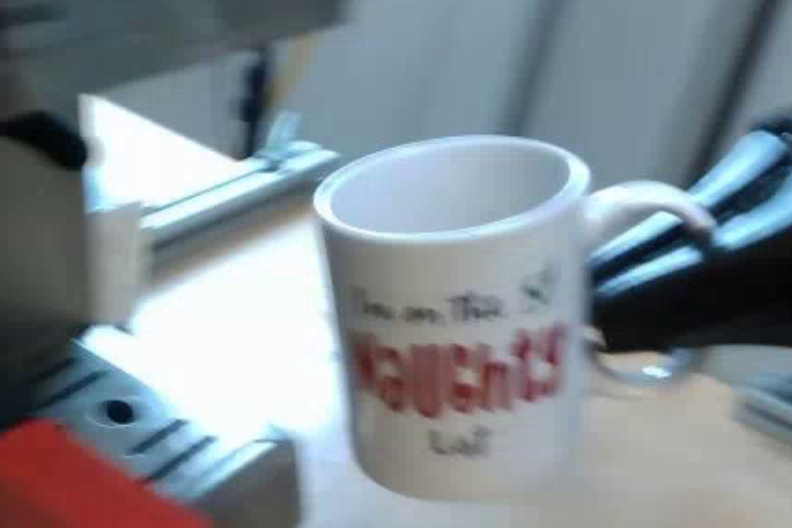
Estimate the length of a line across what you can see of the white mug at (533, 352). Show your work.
True size ~ 11.3 cm
Opposite edges: (501, 138), (553, 479)
Size in pixels = sqrt((553 - 501)**2 + (479 - 138)**2) = 345 px
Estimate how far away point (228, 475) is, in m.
0.437
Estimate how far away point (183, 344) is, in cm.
61.9
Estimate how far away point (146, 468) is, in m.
0.434
